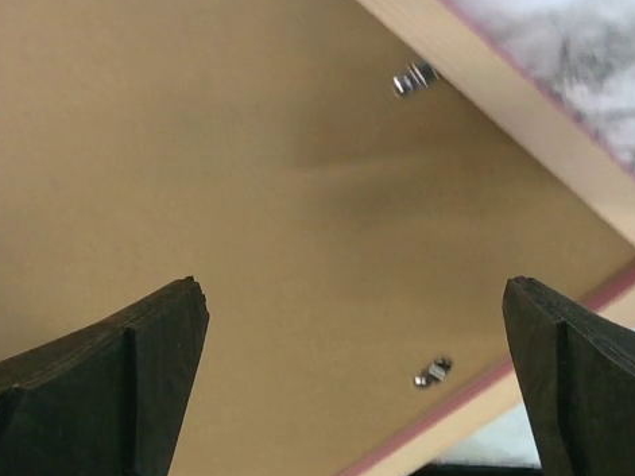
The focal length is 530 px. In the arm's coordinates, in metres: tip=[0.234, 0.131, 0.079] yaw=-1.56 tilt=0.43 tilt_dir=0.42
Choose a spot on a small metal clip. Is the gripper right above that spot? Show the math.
Small metal clip: at (436, 371)
Where the gripper would land: (387, 199)
Gap right in the picture ≈ 0.022 m
Gap up in the picture ≈ -0.082 m
Picture right, in the arm's axes = (cos(yaw), sin(yaw)) = (cos(-1.56), sin(-1.56)) = (0.011, -1.000)
Picture up, in the arm's axes = (-sin(yaw), cos(yaw)) = (1.000, 0.011)
Move = gap right × picture right + gap up × picture up = 0.022 × (0.011, -1.000) + (-0.082) × (1.000, 0.011) = (-0.082, -0.023) m
New position = tip + move = (0.234, 0.131) + (-0.082, -0.023) = (0.152, 0.108) m
Distance to move = √((-0.082)² + (-0.023)²) = 0.085 m
Lined up (within 0.02 m)? 0.085 ≥ 0.02, so no
